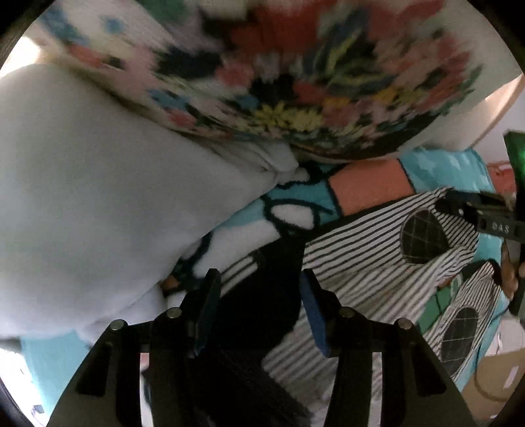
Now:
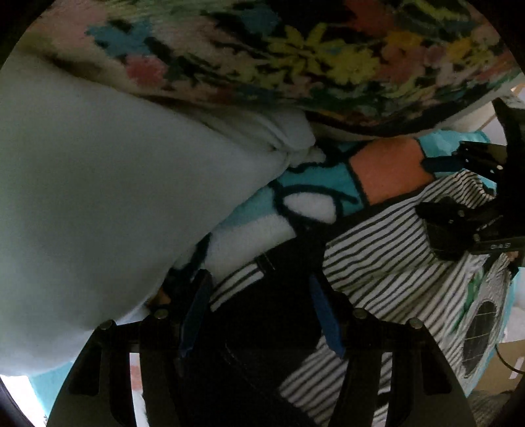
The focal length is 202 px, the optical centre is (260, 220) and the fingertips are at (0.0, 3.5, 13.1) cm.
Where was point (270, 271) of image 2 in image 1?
[263, 264]
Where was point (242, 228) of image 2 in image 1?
[238, 229]
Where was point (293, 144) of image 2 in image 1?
[279, 166]
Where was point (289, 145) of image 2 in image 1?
[277, 167]
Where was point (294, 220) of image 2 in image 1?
[280, 225]
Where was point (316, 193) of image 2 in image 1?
[298, 205]
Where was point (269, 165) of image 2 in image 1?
[261, 182]
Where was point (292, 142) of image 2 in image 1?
[279, 165]
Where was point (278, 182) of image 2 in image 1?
[268, 196]
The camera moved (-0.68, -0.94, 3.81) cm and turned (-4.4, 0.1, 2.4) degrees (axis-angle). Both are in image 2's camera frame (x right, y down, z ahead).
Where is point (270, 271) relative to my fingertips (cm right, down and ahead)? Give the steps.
Match in image 1: (263, 264)
Lens distortion: small
Corrected for the turn = (263, 264) rotated by (4.4, -0.1, -2.4) degrees = (264, 248)
Parallax in y = 248 - 271 = -23 px
Pixels from centre = 248 - 220 = 28 px
Depth = (focal length · move down - pixels from centre · move ahead) / parallax = (202 · (-0.94) - 28 · 3.81) / (-23) = (-189.88 - 106.68) / (-23) = -296.56 / (-23) = 12.9 cm
Right of the camera = (x - centre x) · depth / focal length = (270 - 260) · 12.9 / 202 = 0.6 cm
Down from the camera = (y - centre y) · depth / focal length = (271 - 220) · 12.9 / 202 = 3.3 cm
Offset = (right, down, depth) - fingertips = (0.6, 3.3, 12.9) - (0.0, 3.5, 13.1) = (0.6, -0.2, -0.2) cm
Is that point where the fingertips would close? yes
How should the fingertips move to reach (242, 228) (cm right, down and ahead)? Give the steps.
Match in image 1: (238, 229)
Lens distortion: small
Corrected for the turn = (238, 229) rotated by (4.4, -0.1, -2.4) degrees = (238, 214)
Parallax in y = 214 - 228 = -14 px
Pixels from centre = 214 - 220 = -6 px
Depth = (focal length · move down - pixels from centre · move ahead) / parallax = (202 · (-0.94) - (-6) · 3.81) / (-14) = (-189.88 - (-22.86)) / (-14) = -167.02 / (-14) = 11.9 cm
Right of the camera = (x - centre x) · depth / focal length = (242 - 260) · 11.9 / 202 = -1.1 cm
Down from the camera = (y - centre y) · depth / focal length = (228 - 220) · 11.9 / 202 = 0.5 cm
Offset = (right, down, depth) - fingertips = (-1.1, 0.5, 11.9) - (0.0, 3.5, 13.1) = (-1.1, -3.0, -1.2) cm
Is that point where the fingertips would close? no
